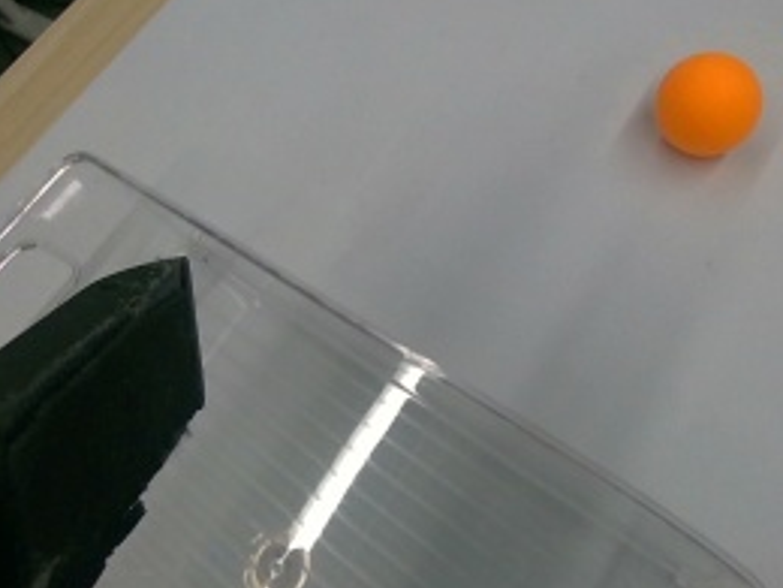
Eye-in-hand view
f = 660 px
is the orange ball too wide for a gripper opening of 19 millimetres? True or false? True
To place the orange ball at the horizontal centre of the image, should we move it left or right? left
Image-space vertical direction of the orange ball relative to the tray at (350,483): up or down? up
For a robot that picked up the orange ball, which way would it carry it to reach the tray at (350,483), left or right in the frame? left
